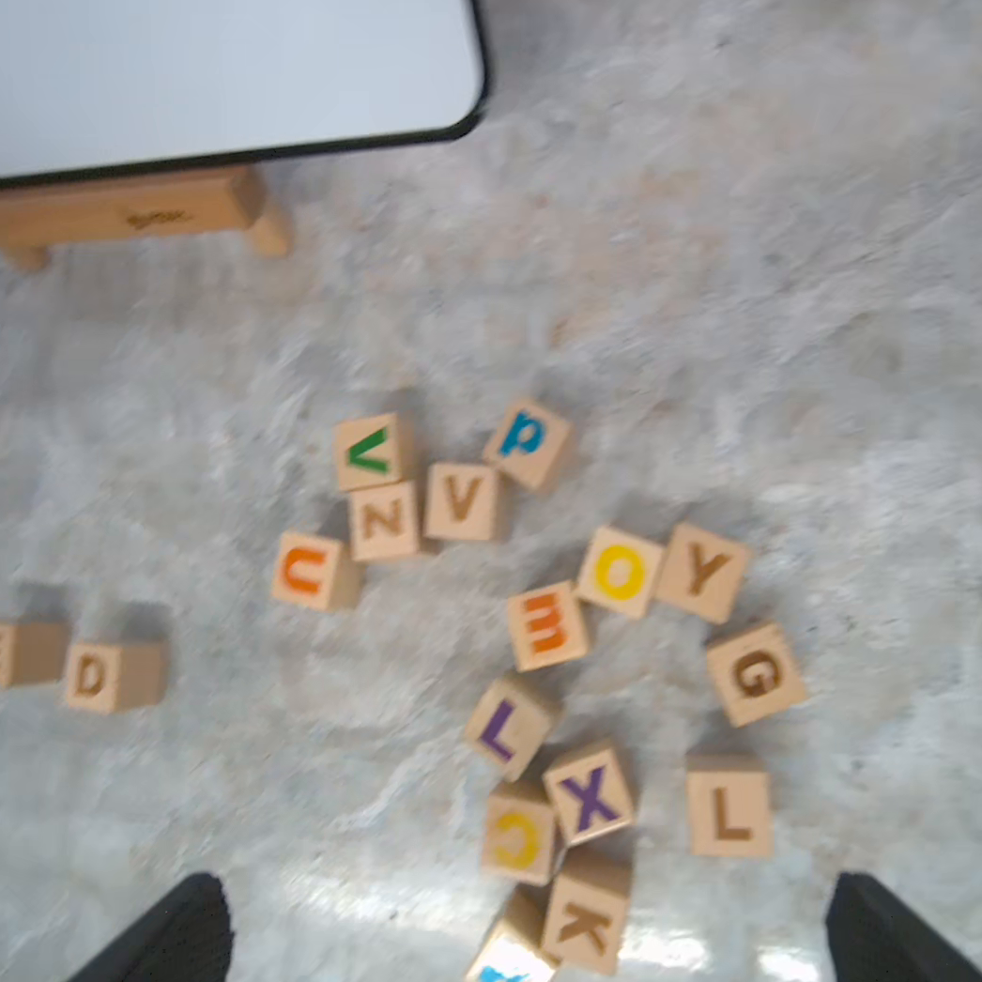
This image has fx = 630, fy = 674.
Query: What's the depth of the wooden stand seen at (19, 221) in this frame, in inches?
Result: 12.0 in.
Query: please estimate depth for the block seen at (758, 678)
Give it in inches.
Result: 9.6 in.
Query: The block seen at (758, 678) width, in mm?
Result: 31 mm.
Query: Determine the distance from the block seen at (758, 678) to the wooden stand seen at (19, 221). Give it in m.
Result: 0.393 m.
